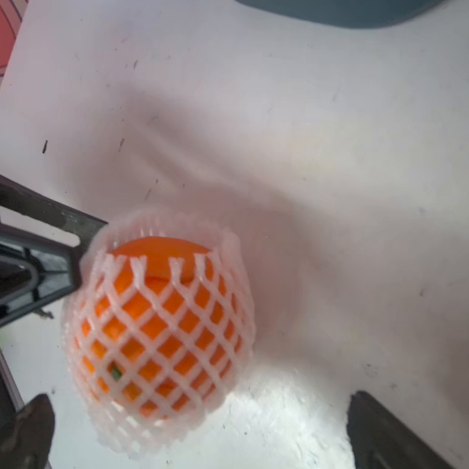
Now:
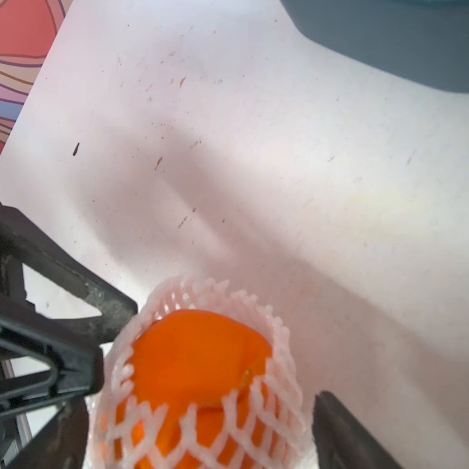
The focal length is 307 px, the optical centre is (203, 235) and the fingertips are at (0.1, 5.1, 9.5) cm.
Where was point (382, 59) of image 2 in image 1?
[302, 9]
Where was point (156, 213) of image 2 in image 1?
[127, 187]
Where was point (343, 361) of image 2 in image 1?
[294, 286]
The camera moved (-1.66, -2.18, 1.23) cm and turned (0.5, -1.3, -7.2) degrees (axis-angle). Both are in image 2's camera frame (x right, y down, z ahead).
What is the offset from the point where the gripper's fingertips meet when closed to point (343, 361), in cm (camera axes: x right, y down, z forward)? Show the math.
Same point in image 1: (294, 286)
Lens distortion: small
Corrected for the turn = (294, 286) rotated by (-0.5, 1.3, 7.2) degrees = (294, 301)
Shift in y = 301 - 361 = -60 px
Pixels from centre = 301 - 235 = 66 px
Depth = (focal length × move down - pixels from centre × move ahead) / shift = (307 × (-2.18) - 66 × 1.23) / (-60) = (-669.26 - 81.18) / (-60) = -750.44 / (-60) = 12.5 cm
Right of the camera ≈ 5.7 cm
Down from the camera ≈ 4.8 cm
From the fingertips = (right, down, depth) - fingertips = (5.7, 4.8, 12.5) - (0.1, 5.1, 9.5) = (5.6, -0.3, 3.0) cm
Between the fingers? no
